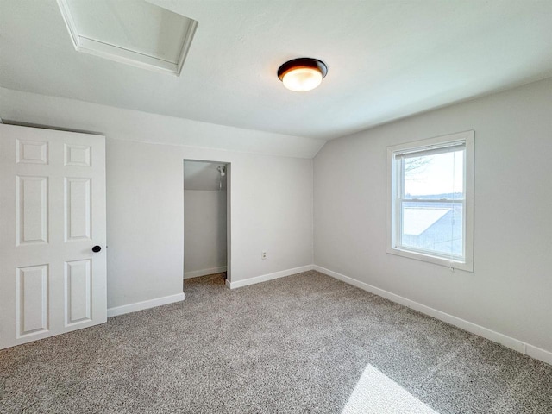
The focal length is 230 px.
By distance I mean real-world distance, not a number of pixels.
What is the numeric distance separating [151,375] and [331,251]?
9.46 feet

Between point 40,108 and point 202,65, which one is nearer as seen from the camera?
point 202,65

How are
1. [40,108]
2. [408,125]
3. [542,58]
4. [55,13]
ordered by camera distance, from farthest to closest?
[408,125]
[40,108]
[542,58]
[55,13]

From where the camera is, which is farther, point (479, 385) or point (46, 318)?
point (46, 318)

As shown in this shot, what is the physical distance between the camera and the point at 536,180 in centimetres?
190

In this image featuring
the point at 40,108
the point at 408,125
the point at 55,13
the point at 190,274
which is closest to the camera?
the point at 55,13

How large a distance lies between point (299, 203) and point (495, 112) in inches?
105

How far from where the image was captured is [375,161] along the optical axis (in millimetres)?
3137

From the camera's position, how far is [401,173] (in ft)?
9.68

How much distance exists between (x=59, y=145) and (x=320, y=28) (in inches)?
99.9

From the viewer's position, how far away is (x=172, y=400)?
154cm

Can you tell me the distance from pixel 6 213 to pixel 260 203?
8.89 ft

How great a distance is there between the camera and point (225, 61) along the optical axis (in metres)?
1.57

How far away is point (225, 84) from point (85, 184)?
176 centimetres

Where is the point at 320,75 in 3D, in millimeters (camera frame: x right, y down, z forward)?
(305, -903, 1611)

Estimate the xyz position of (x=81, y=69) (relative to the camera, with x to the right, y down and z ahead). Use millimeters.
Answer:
(-1373, -971, 1656)

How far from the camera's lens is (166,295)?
2.98 m

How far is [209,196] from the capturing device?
4.09m

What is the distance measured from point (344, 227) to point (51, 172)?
140 inches

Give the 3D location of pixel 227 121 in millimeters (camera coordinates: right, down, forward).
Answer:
(-580, -1022, 2795)

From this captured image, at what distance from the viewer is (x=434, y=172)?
2.62 metres

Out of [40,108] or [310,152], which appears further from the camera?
[310,152]

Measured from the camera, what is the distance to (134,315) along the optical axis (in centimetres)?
268
